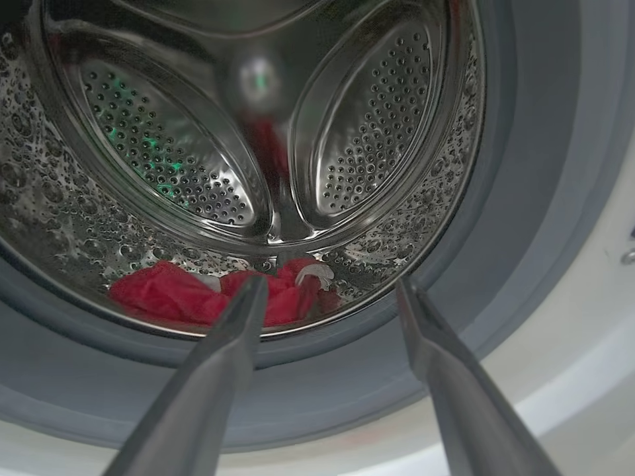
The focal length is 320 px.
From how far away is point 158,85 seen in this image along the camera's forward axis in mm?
435

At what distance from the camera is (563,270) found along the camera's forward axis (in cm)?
13.5

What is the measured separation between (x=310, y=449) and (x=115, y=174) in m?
0.461

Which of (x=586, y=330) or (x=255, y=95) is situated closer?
(x=586, y=330)

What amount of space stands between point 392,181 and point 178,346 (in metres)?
0.383

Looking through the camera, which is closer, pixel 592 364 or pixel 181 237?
pixel 592 364

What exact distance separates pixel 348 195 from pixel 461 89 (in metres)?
0.213

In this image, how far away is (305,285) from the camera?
0.381 meters

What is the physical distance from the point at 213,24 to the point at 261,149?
0.503 feet

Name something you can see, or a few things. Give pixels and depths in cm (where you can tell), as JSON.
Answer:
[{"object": "grey gasket", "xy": [528, 164]}, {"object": "steel drum", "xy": [370, 126], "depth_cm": 46.6}]

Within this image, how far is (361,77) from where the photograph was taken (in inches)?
16.91

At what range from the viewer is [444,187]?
404mm

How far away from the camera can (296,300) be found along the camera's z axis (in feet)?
1.152

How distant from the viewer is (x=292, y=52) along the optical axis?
41.0cm

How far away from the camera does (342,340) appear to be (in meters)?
0.245

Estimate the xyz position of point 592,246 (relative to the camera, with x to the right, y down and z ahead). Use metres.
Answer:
(0.114, 0.003, 0.127)

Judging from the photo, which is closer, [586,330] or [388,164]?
[586,330]

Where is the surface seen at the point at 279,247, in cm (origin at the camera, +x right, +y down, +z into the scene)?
(-6.4, 1.6, 54.9)
